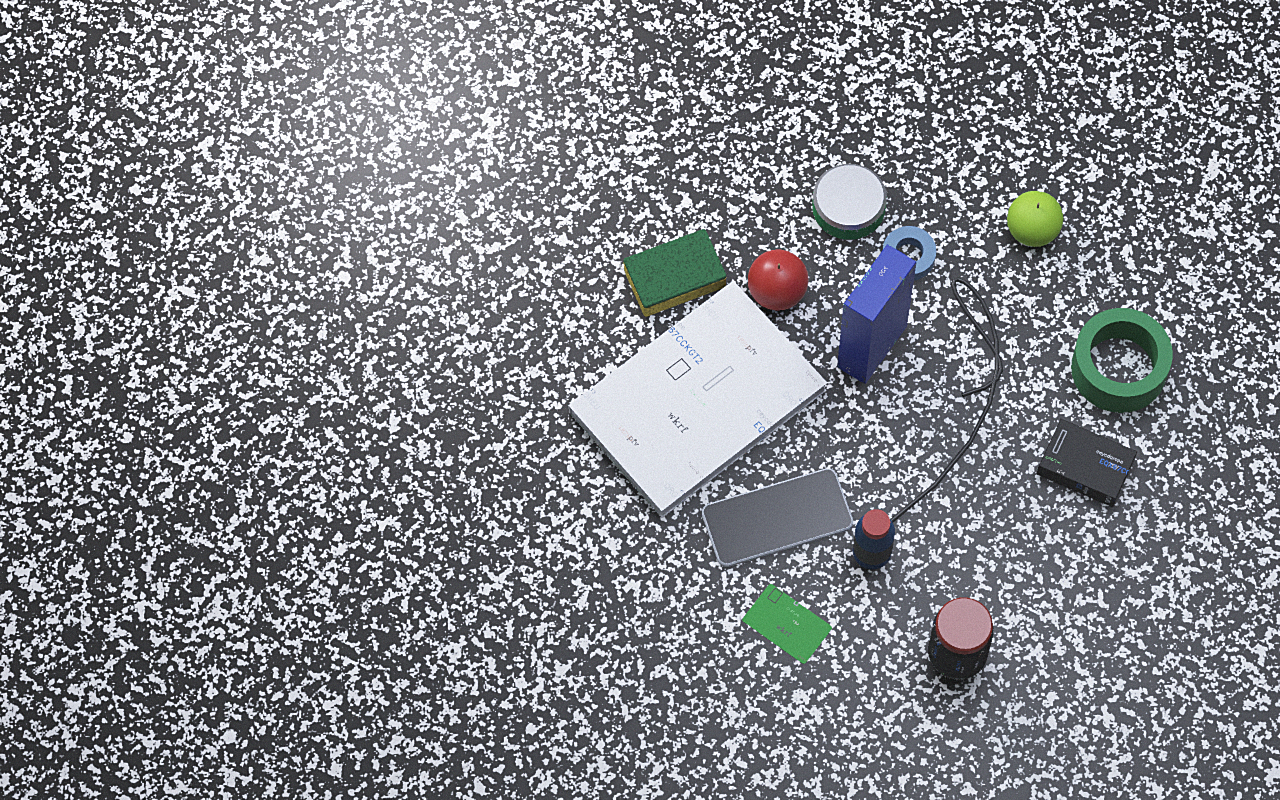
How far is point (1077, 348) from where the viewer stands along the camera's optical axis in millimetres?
3582

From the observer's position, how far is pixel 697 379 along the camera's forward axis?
3603 mm

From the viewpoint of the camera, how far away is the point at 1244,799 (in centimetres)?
342.8

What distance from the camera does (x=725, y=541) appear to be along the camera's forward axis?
354.3cm

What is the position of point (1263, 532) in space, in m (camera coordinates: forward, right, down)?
(3.545, 0.692, 0.147)

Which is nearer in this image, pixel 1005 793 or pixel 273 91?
pixel 1005 793

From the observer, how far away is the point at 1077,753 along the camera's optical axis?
11.322 ft

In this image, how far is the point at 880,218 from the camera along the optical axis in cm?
367.7

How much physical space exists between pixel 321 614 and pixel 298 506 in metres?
0.131

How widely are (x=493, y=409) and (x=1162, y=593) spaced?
2.544ft

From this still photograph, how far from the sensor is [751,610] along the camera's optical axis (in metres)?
3.519

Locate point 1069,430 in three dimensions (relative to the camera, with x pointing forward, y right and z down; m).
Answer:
(3.567, 0.480, 0.034)

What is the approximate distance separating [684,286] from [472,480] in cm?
32.9

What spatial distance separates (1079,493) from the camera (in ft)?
11.701

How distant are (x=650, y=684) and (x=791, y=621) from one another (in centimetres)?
17.1

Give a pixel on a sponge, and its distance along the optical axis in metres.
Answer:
[674,272], 3.646 metres

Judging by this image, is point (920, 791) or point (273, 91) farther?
point (273, 91)
